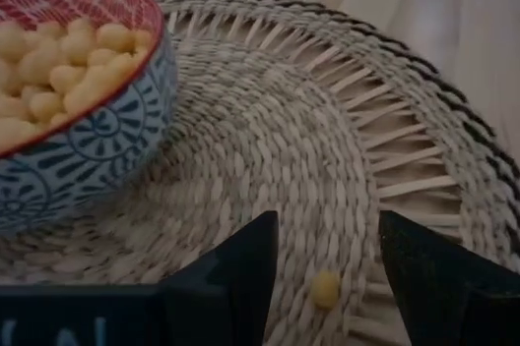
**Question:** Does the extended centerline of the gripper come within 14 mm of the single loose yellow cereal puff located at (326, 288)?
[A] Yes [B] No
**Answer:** [B] No

